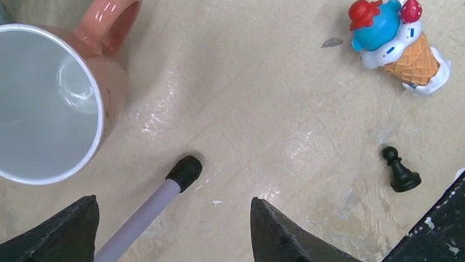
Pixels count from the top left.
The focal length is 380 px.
Viewing this photo upside down, on which side of the pink mug does the black chess pawn appear: left or right?
(a) right (b) left

(b) left

Swiping on a touchscreen showing this image from the pink mug straight over to the black chess pawn, would the swipe go left or right?
(a) left (b) right

(b) right

Moving the ice-cream toy the least distance sideways to touch a side border, which border, left or right, would it touch?
(a) right (b) left

(a) right

To crop the black chess pawn out of the photo while keeping the pink mug, which edge should you trim from: bottom or top?
(a) bottom (b) top

(a) bottom

Suppose a fan blew on the ice-cream toy from the side that faces the centre of the picture. Which way would it get pushed, left or right?
(a) left (b) right

(b) right

Scanning the photo from top to bottom, which of the pink mug or the black chess pawn would you reach last?
(a) the black chess pawn (b) the pink mug

(a) the black chess pawn

